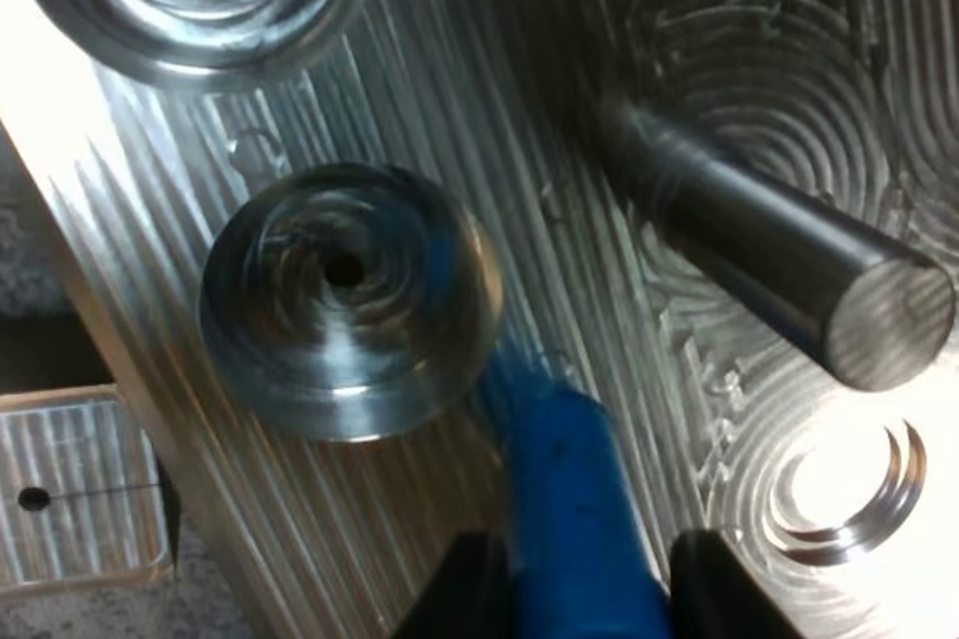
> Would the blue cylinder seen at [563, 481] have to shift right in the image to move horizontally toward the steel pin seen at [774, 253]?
Yes.
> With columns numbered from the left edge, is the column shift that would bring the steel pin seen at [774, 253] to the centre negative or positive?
Negative.
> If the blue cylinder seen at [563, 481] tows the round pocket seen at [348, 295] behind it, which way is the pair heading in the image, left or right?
Right.
